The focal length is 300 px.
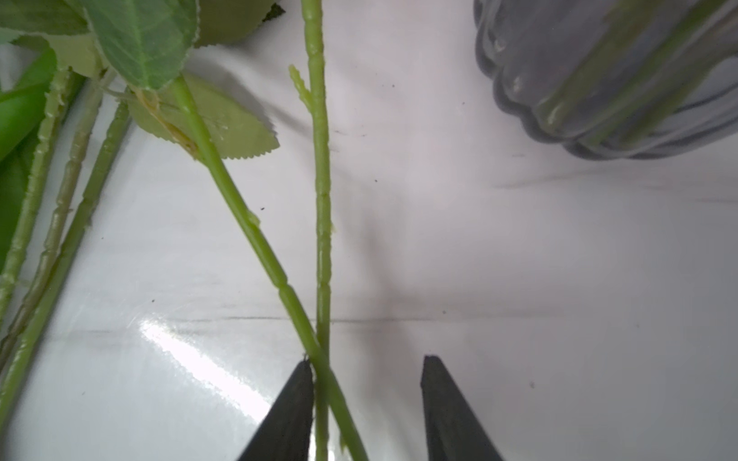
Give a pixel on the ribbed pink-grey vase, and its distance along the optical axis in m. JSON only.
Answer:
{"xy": [645, 53], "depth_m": 0.068}

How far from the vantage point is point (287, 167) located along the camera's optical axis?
0.418 ft

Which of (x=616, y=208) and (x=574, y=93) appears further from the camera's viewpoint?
(x=616, y=208)

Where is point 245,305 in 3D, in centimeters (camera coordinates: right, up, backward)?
(-5.1, -2.8, -12.7)

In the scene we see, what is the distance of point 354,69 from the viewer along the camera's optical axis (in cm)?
12.7

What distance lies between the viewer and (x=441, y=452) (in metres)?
0.074

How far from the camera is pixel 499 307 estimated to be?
0.123m

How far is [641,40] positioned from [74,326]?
21.1 centimetres

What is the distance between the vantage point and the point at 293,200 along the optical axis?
0.417 feet

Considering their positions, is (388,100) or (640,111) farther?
(388,100)

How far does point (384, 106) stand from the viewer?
126mm

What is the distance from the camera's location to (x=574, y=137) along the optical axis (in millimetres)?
98

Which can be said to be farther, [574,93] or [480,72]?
[480,72]

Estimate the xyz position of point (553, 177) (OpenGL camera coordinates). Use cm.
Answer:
(7.5, 2.0, -12.3)

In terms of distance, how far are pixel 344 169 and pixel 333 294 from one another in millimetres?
49

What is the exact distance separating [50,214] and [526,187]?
0.201 metres

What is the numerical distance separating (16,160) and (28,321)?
62 mm

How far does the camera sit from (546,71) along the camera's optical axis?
3.47 inches
